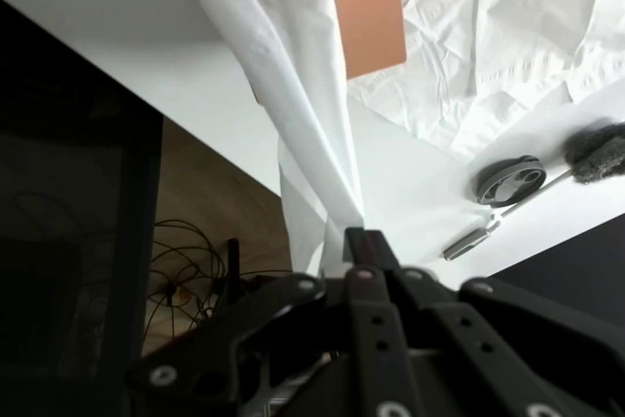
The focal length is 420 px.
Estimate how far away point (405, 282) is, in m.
0.125
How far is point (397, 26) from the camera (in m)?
0.293
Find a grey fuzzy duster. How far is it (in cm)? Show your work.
Location: (610, 151)
Edges: (606, 125), (616, 176)
Span in pixels = √((616 − 606)² + (176 − 125)²) = 52 px
Real span ≈ 6.4 cm
Distance = focal length × real span / span in pixels = 420 × 6.4 / 52 = 51.7 cm
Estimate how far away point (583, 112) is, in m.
0.518
